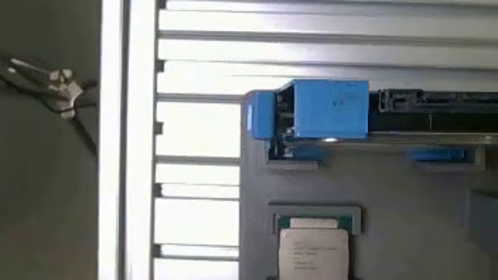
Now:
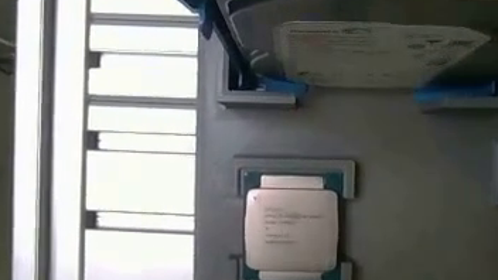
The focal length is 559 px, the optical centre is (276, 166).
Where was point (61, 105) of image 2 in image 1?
[132, 164]
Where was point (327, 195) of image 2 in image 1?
[340, 233]
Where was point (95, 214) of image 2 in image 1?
[160, 246]
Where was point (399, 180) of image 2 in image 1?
[394, 219]
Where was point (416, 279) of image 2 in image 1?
out of view
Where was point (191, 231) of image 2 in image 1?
[235, 258]
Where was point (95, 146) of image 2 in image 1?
[159, 194]
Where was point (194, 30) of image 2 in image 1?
[236, 105]
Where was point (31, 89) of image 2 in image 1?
[112, 152]
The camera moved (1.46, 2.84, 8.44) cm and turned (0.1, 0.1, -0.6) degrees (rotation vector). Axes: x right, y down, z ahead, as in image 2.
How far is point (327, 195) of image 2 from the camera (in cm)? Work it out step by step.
In image 1: (340, 233)
Lens distortion: small
Corrected for the turn = (340, 233) rotated by (-0.1, -0.1, 0.6) degrees = (338, 235)
Parallax in y = 235 - 195 = 40 px
Pixels from centre = 235 - 166 = 69 px
Depth = (focal length · move down - pixels from centre · move ahead) / parallax = (559 · 2.84 - 69 · 8.44) / 40 = (1587.56 - 582.36) / 40 = 1005.2 / 40 = 25.1 cm
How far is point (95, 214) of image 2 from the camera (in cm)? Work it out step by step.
In image 1: (160, 246)
Lens distortion: small
Corrected for the turn = (160, 246) rotated by (-0.1, -0.1, 0.6) degrees = (158, 246)
Parallax in x = 158 - 95 = 63 px
Pixels from centre = 158 - 276 = -118 px
Depth = (focal length · move right - pixels from centre · move ahead) / parallax = (559 · 1.46 - (-118) · 8.44) / 63 = (816.14 - (-995.92)) / 63 = 1812.06 / 63 = 28.8 cm
